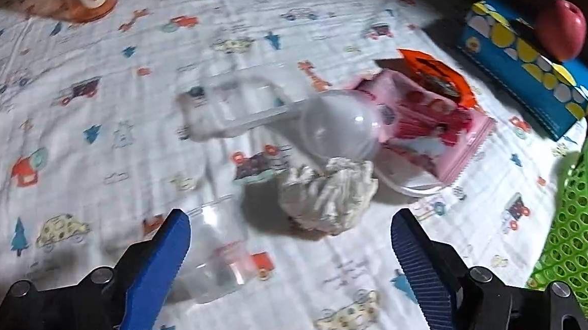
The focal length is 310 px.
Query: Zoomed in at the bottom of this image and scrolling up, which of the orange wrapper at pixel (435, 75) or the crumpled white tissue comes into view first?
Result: the crumpled white tissue
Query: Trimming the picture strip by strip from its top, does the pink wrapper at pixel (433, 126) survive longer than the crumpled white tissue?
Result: no
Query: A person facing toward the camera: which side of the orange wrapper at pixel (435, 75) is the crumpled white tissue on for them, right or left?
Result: right
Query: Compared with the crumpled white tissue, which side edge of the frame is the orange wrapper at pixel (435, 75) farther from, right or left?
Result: left
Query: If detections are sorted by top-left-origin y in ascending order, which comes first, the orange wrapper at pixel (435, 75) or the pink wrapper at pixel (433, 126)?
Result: the orange wrapper
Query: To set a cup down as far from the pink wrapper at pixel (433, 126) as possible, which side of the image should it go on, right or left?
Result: left
